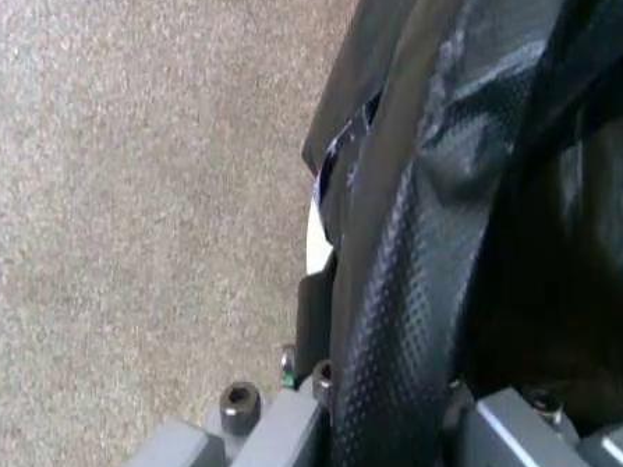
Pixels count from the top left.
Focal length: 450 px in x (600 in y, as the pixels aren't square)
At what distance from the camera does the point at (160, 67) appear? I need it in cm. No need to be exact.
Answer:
The camera is 29 cm from the point at (160, 67).
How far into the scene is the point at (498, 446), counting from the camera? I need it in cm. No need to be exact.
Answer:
Roughly 8 cm from the viewpoint.
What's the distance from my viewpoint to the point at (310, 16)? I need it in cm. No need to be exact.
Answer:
Depth: 30 cm.
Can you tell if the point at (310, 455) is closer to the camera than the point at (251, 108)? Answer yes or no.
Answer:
yes
